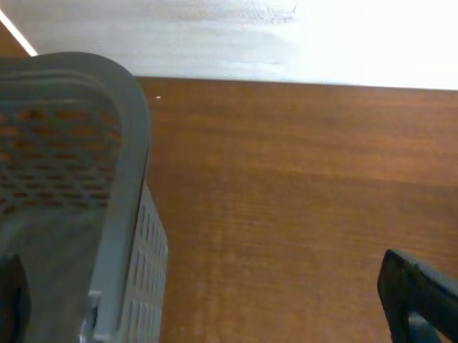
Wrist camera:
How distant is the grey basket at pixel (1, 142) from the gripper fingertips, in millimeters? Leave out the unit.
=> 327
